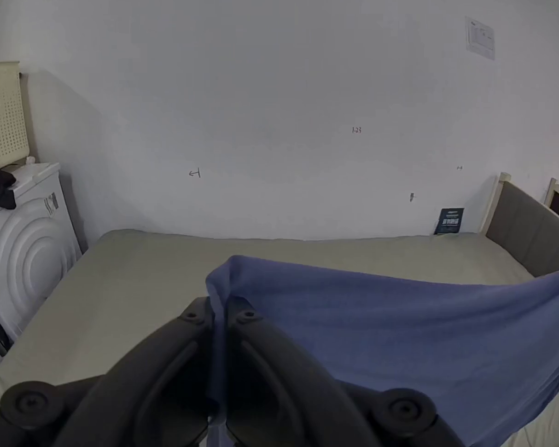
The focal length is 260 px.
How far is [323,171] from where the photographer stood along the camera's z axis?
104.3cm

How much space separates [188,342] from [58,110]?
126.4 cm

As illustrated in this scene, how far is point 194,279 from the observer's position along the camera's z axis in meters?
0.84

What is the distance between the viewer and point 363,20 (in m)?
0.76

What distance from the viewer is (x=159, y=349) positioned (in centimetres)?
7.1

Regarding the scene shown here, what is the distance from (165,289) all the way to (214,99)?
0.70 metres

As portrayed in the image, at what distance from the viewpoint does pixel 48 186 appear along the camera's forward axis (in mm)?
734

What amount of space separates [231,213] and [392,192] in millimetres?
725

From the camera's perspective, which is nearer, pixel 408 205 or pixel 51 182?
pixel 51 182

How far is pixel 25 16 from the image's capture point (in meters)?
0.49

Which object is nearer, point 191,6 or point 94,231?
point 191,6

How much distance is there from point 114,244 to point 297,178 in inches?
31.47

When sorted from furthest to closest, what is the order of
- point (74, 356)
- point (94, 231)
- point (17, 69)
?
point (94, 231) > point (17, 69) > point (74, 356)

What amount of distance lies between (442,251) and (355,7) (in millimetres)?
1082

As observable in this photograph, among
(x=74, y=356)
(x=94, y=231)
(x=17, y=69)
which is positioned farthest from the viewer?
(x=94, y=231)

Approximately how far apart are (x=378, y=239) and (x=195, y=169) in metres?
0.86

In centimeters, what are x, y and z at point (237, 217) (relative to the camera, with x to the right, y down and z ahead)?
(-17.7, -2.7, 111.0)

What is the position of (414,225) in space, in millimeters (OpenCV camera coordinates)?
(683, 25, 1227)

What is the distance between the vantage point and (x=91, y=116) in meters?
0.82

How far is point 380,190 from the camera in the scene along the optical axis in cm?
111.1

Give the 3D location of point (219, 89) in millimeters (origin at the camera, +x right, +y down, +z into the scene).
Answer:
(-204, -485, 846)

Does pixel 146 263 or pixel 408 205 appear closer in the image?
pixel 146 263

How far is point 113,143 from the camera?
892 mm
